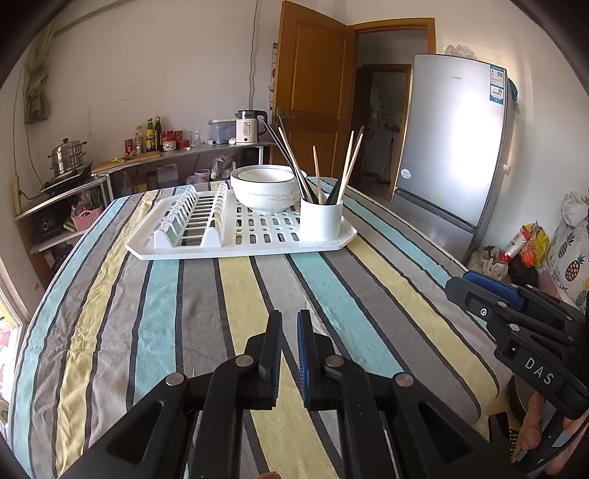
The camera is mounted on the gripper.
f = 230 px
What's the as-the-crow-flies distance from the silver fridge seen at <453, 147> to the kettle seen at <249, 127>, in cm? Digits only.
116.3
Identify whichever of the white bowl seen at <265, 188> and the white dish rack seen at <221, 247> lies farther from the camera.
white bowl
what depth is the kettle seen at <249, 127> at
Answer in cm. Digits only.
124.6
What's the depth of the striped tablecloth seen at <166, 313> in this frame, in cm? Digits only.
22.1
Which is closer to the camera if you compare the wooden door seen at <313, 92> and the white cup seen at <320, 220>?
white cup
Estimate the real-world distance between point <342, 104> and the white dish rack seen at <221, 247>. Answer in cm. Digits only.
192.1
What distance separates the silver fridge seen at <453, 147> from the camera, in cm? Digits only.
71.5
